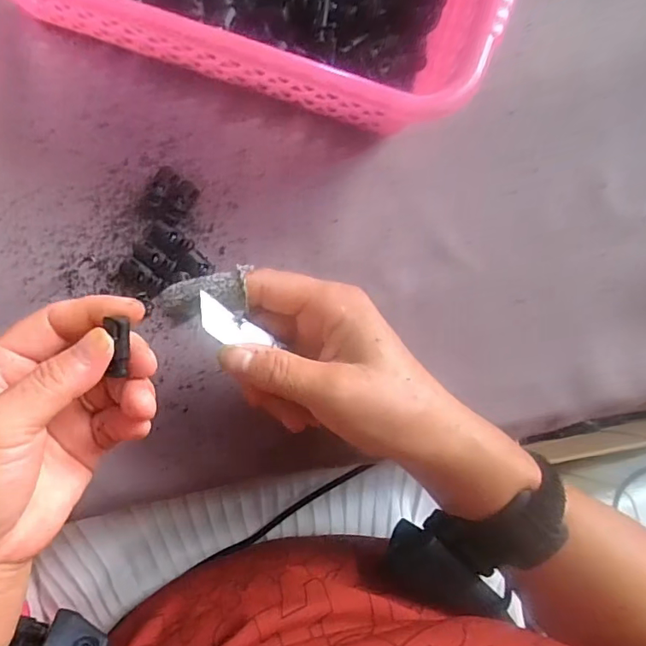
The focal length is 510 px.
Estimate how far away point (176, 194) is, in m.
0.32
